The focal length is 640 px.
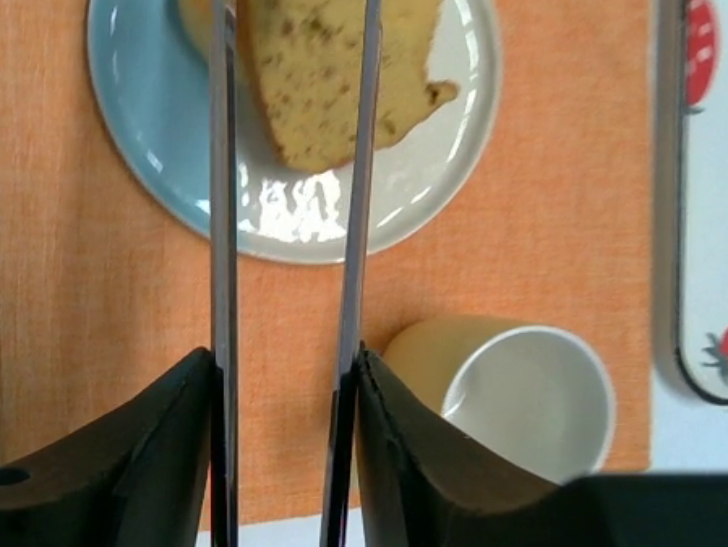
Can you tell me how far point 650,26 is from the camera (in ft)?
1.256

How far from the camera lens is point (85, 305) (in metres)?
0.291

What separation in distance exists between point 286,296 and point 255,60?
11.9cm

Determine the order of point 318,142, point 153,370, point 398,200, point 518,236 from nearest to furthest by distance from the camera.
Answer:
point 318,142 → point 153,370 → point 398,200 → point 518,236

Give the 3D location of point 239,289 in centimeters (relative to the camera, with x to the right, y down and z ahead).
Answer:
(-6.3, 0.8, 31.7)

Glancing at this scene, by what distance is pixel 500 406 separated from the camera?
325 millimetres

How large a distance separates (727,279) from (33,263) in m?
0.411

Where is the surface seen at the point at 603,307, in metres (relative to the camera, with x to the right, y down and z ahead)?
(0.139, 0.020, 0.382)

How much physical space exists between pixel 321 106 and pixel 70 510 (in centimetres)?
23.5

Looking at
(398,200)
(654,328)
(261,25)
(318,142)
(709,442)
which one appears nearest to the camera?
(261,25)

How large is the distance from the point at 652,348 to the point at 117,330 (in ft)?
1.047

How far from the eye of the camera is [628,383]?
15.15 inches

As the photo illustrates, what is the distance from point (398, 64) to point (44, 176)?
0.168 metres

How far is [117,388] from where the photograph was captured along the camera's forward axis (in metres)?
0.298

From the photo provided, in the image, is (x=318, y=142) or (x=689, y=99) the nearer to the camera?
(x=318, y=142)

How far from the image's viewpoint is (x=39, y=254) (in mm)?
283

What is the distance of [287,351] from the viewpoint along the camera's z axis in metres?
0.327

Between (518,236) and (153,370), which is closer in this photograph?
(153,370)

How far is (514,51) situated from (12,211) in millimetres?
275

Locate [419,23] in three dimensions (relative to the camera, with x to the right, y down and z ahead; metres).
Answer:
(0.023, -0.106, 0.275)

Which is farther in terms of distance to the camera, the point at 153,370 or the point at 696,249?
the point at 696,249

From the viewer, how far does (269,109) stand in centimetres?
26.5

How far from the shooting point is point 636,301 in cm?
38.6
